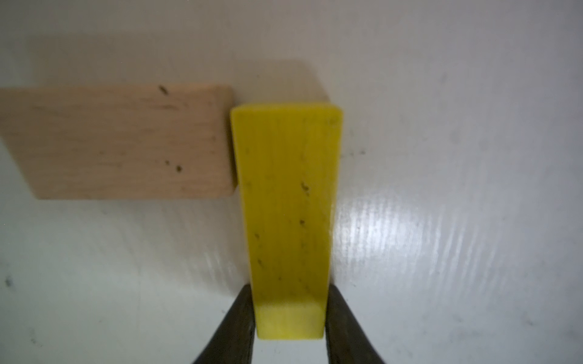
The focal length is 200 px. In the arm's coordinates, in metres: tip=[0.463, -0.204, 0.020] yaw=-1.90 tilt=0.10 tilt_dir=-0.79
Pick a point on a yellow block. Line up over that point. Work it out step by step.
Yellow block: at (287, 189)
Where the gripper would land: (290, 295)
Offset right in the image ≈ -0.001 m
Offset up in the image ≈ 0.058 m
Image right, in the arm's axes = (cos(yaw), sin(yaw)) = (cos(-1.90), sin(-1.90)) = (-0.323, -0.946)
Image up, in the arm's axes = (-sin(yaw), cos(yaw)) = (0.946, -0.323)
Move = offset right * image right + offset up * image up = -0.001 * (-0.323, -0.946) + 0.058 * (0.946, -0.323) = (0.055, -0.018) m
New position = tip + move = (0.463, -0.204) + (0.055, -0.018) = (0.518, -0.222) m
Length of the move = sqrt(0.055^2 + (-0.018)^2) = 0.058 m
Lined up already (within 0.02 m)? 0.058 >= 0.02, so no
